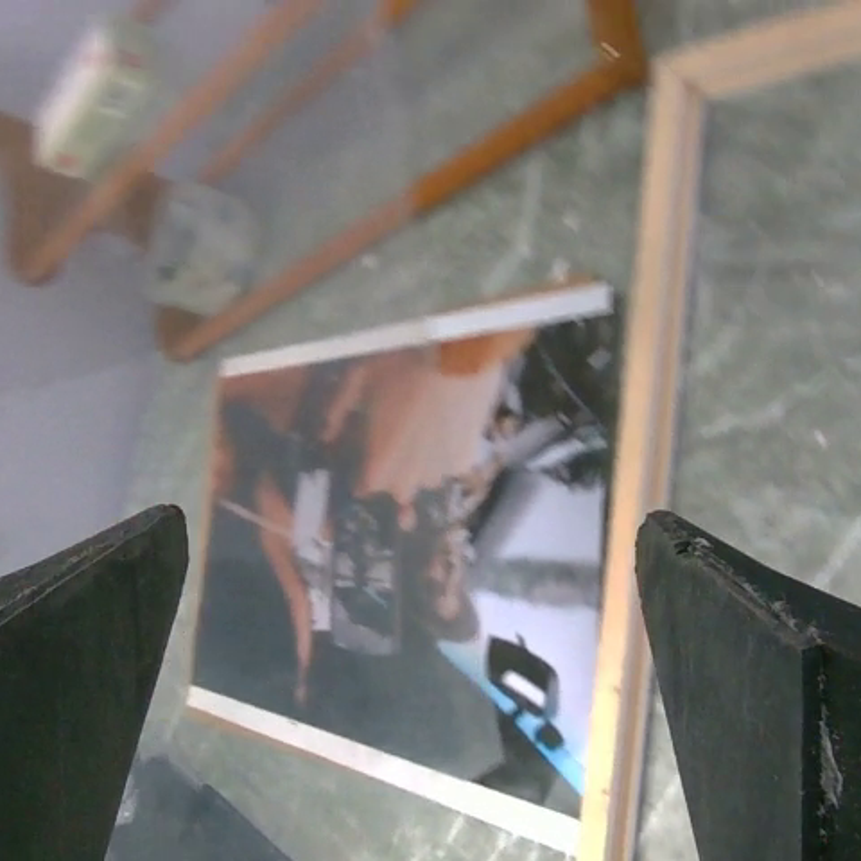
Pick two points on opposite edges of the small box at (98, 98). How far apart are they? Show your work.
Real span ~ 6.1 cm
Edges: (59, 77), (136, 119)
Span in the image = sqrt((136 - 59)**2 + (119 - 77)**2) = 88 px
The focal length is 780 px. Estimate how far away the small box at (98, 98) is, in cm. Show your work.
Depth = focal length * real span / span in the image = 780 * 6.1 / 88 = 54.1 cm
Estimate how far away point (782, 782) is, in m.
0.086
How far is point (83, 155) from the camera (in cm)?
57.0
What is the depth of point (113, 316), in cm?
79.4
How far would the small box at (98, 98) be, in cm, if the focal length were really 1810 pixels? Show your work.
Depth = focal length * real span / span in the image = 1810 * 6.1 / 88 = 125.5 cm
